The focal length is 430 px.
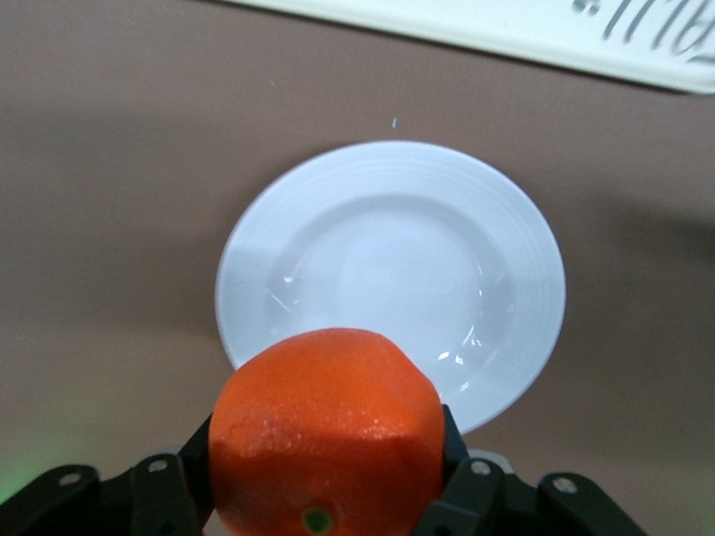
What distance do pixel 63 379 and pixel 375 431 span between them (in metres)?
0.329

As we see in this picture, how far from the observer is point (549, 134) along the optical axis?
0.260 m

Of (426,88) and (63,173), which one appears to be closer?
(426,88)

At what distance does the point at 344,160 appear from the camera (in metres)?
0.241

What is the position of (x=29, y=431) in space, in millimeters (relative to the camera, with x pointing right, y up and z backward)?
(-277, -133, -359)

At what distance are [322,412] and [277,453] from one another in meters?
0.015

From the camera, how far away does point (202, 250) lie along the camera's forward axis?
0.294 metres

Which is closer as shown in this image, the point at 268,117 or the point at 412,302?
the point at 268,117

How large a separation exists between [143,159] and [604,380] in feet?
1.190

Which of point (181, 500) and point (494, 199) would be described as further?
point (494, 199)

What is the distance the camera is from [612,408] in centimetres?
34.0

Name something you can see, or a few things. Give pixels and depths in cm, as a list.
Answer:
- orange [327, 437]: 11.2 cm
- plate [392, 275]: 29.1 cm
- tray [536, 32]: 23.7 cm

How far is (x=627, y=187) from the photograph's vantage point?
0.272 m

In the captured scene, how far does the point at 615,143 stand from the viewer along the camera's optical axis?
0.261 metres

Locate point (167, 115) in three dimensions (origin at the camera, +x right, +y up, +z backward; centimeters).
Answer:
(-11.7, 9.5, -25.9)

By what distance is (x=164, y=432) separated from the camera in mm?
358

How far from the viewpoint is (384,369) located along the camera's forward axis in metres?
0.128

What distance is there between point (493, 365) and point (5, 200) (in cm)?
34.2
